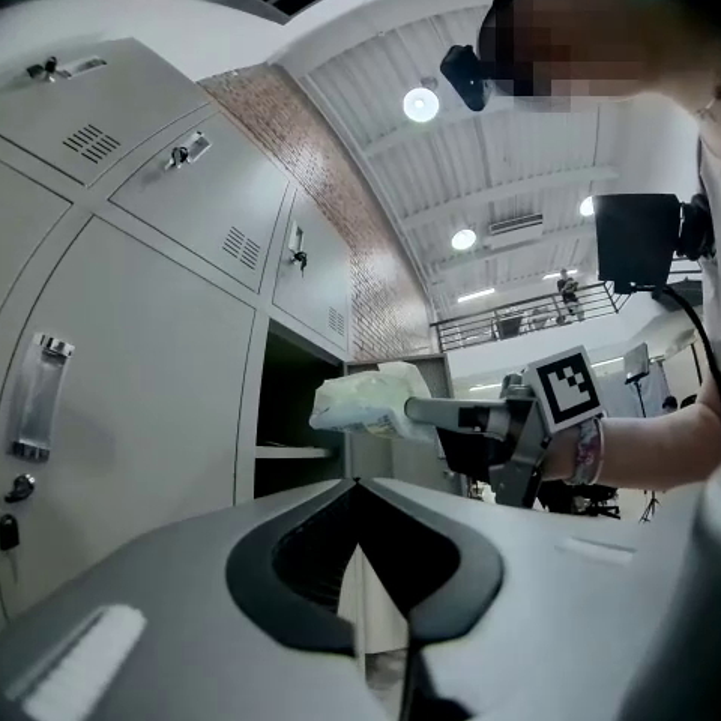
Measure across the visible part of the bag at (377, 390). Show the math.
Physical size ≈ 8.1 cm
Edge pixels: (372, 433), (381, 364)
Apparent size = sqrt((381 - 372)^2 + (433 - 364)^2) = 70 px
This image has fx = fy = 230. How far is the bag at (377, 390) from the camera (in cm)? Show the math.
Distance from the camera = focal length * physical size / apparent size = 230 * 8.1 / 70 = 26.6 cm
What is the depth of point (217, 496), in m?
0.23
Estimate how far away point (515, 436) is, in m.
0.18
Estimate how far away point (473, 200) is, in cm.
356.5
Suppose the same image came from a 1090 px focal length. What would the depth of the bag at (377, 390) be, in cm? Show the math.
Distance from the camera = focal length * physical size / apparent size = 1090 * 8.1 / 70 = 126.1 cm
